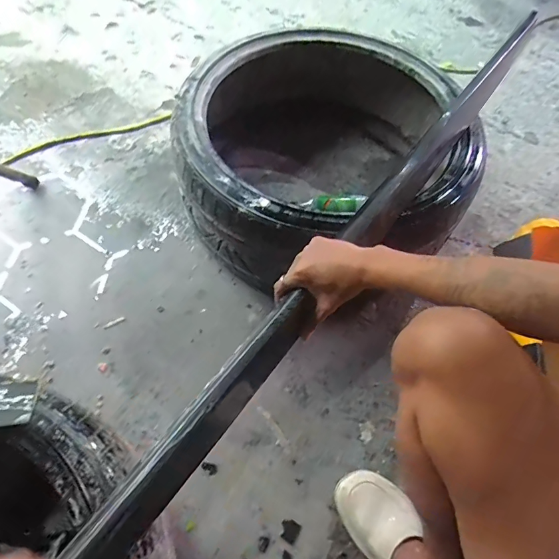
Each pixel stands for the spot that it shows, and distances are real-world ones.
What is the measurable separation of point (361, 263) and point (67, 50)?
4.627 feet

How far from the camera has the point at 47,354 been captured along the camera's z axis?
0.79m

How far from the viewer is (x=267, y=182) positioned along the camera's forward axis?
1.08 meters

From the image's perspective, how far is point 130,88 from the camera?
4.065ft

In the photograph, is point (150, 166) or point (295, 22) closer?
point (150, 166)

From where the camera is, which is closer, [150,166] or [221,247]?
[221,247]

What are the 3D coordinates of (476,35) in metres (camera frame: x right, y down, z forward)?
(0.694, -0.861, 1.436)

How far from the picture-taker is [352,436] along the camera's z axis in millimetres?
745

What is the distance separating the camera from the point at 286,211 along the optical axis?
67.7cm

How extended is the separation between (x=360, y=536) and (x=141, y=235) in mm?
738

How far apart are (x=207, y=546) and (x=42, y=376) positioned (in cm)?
43.2

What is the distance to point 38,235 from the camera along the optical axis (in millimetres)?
932

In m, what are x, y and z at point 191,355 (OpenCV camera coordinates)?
(-0.177, 0.153, 0.815)

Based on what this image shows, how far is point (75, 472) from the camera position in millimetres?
480

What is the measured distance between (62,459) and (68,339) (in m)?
0.37

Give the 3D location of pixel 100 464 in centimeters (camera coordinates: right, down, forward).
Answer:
(-21.6, 22.3, 48.9)

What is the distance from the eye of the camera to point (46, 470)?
48.4 centimetres

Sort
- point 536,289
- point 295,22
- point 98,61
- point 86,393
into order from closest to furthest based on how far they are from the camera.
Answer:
point 536,289 < point 86,393 < point 98,61 < point 295,22

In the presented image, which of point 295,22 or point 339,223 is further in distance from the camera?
point 295,22

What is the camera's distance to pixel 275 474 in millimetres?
703

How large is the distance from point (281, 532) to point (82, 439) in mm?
363

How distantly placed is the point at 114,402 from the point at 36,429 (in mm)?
256

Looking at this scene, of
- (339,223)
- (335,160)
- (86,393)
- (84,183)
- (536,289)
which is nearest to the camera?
(536,289)
